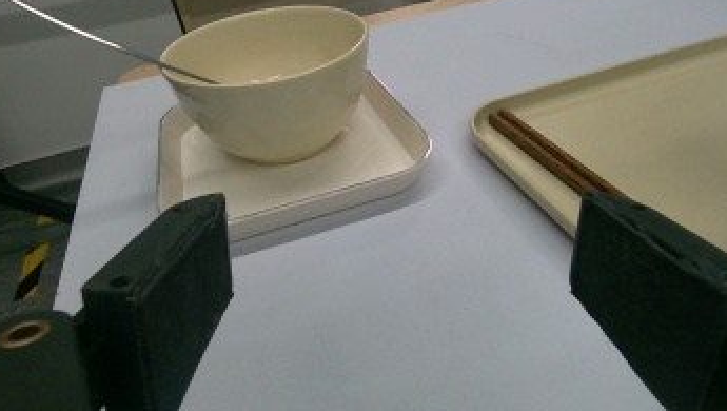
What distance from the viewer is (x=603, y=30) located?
0.39 m

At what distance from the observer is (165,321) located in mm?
71

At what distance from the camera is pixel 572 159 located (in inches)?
9.57

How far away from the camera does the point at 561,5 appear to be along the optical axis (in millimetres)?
444

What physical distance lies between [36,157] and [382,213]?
1520 mm

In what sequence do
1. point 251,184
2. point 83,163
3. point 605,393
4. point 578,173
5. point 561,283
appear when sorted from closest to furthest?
point 605,393
point 561,283
point 578,173
point 251,184
point 83,163

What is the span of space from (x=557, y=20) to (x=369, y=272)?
0.34 meters

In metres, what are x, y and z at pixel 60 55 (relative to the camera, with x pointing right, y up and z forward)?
(-0.838, 0.413, 1.217)

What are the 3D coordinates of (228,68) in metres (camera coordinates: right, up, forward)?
(-0.090, 0.092, 0.300)

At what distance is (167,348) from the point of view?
0.234 ft

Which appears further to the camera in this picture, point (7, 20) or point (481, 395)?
point (7, 20)

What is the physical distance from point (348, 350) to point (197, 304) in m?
0.11

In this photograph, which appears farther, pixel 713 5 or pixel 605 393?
pixel 713 5

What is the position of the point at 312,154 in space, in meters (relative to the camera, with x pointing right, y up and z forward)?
(-0.031, 0.031, 0.274)

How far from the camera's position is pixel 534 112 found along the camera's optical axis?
0.29 metres

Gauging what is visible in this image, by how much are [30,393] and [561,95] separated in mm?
316

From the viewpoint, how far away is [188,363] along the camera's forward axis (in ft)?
0.26

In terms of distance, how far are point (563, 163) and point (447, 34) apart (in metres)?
0.22

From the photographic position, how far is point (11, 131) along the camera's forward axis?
1295 mm

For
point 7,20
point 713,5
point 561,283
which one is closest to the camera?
point 561,283

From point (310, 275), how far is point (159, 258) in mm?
142

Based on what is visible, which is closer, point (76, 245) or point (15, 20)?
point (76, 245)

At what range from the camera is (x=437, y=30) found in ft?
1.39
